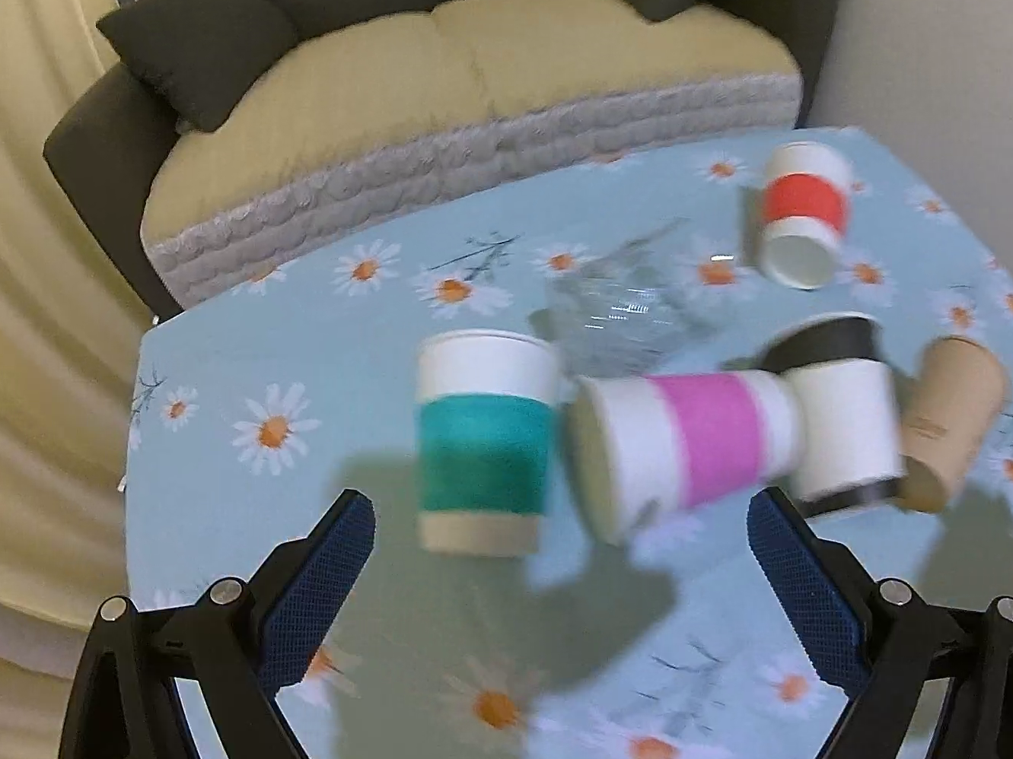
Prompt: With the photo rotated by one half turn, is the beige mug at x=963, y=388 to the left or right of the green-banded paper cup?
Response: left

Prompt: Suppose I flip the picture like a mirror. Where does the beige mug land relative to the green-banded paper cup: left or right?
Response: left

